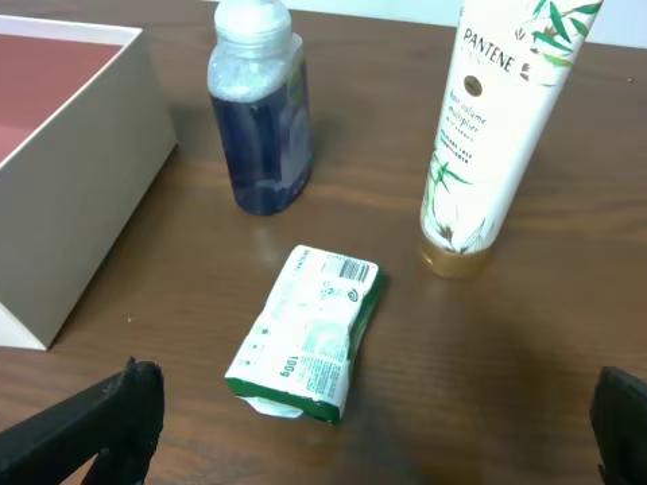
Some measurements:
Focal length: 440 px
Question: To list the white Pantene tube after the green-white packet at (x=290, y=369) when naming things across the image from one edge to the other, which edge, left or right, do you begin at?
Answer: Left.

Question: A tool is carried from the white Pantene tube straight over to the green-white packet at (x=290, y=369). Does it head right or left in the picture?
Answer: Left.

